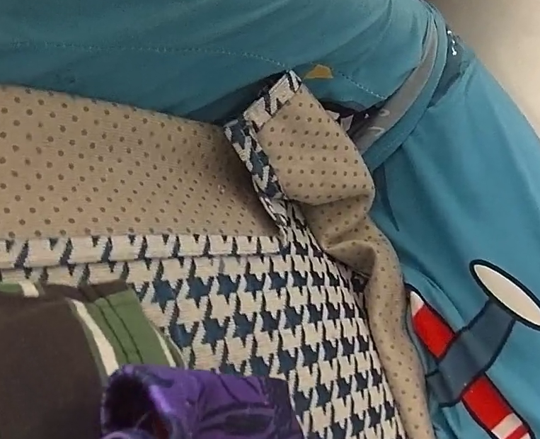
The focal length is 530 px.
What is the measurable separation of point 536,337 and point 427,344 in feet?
0.276

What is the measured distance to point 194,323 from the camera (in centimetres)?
25.6

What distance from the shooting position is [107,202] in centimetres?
25.7

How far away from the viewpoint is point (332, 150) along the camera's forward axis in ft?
1.168

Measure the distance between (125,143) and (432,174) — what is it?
0.230 m

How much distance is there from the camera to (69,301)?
0.184 m

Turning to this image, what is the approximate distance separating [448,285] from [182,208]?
0.208 meters

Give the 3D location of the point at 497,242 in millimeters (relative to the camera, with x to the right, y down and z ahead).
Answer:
(168, 9, 366)

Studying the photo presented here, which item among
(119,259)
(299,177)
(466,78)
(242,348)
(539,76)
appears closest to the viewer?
(119,259)

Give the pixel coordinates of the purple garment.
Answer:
(156, 428)

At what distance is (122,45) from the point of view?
9.78 inches

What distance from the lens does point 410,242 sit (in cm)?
40.0

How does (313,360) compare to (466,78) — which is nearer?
(313,360)

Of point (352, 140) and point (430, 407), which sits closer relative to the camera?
point (430, 407)

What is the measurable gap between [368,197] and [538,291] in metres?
0.143

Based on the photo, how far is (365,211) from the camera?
39.2 centimetres

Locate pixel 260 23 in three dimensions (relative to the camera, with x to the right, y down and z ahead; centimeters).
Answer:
(-0.2, -10.8, 27.7)

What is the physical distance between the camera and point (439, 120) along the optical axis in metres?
0.392
